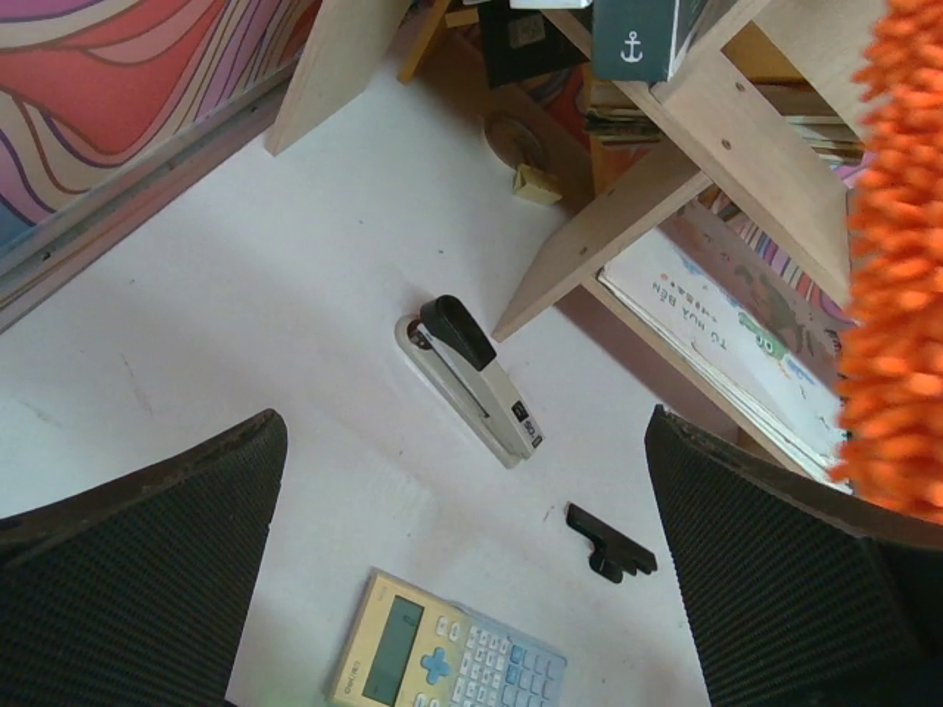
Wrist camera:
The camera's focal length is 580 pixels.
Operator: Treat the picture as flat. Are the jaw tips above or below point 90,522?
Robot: above
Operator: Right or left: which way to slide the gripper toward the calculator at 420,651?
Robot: left
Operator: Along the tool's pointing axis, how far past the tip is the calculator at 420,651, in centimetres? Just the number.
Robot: 0.6
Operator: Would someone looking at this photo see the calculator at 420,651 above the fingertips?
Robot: no
